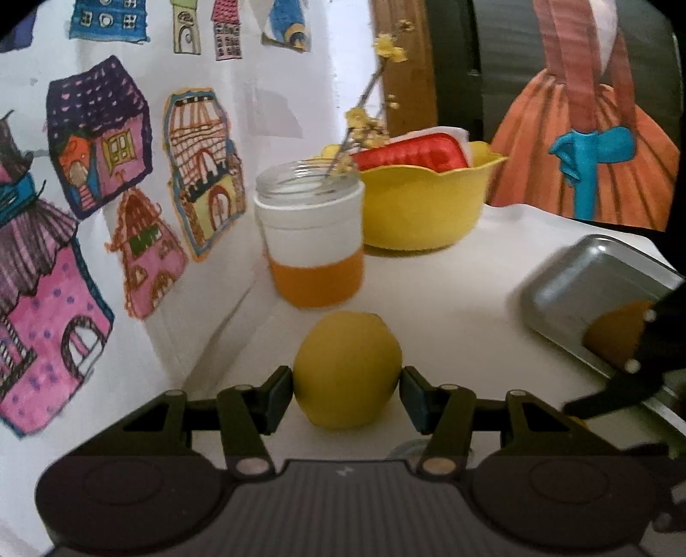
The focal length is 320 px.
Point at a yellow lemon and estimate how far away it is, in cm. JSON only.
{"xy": [348, 362], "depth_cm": 14.4}
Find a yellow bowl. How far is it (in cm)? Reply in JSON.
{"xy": [415, 208], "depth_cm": 26.4}
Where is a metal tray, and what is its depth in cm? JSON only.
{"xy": [601, 273], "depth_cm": 24.2}
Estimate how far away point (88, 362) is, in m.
0.10
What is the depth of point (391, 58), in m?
0.22
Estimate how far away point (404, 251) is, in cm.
33.0
